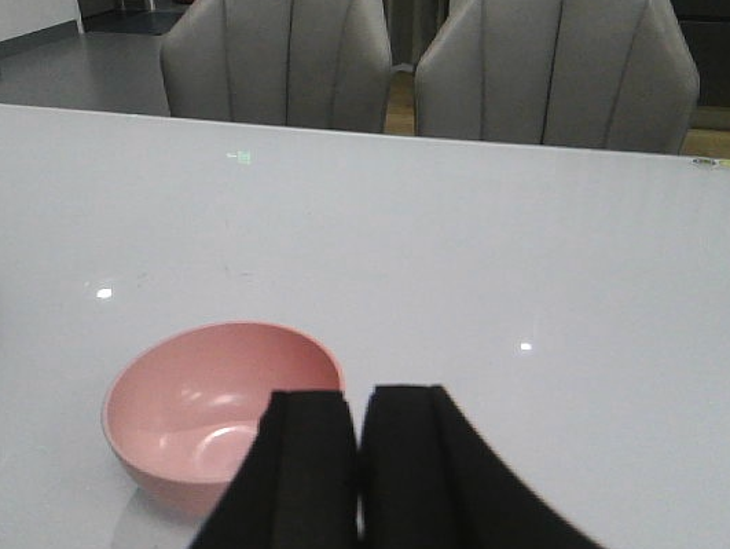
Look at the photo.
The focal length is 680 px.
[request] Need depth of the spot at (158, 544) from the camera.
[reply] around 0.363 m
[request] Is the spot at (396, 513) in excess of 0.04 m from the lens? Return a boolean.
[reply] true
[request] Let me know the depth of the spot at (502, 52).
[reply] around 1.232 m
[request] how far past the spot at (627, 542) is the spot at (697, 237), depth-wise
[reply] around 0.294 m
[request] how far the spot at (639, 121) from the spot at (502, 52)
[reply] around 0.269 m
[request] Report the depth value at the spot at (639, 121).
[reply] around 1.151 m
